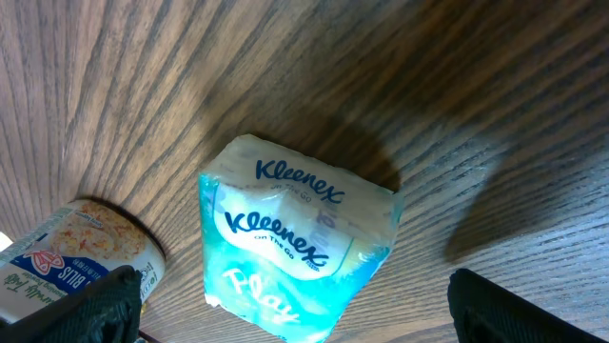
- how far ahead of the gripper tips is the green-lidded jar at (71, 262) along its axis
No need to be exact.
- 0.03 m
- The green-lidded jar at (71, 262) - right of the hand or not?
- no
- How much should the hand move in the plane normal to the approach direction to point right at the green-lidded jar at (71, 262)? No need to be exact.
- left by 0.10 m, down by 0.02 m
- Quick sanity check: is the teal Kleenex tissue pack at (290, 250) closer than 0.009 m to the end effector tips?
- no
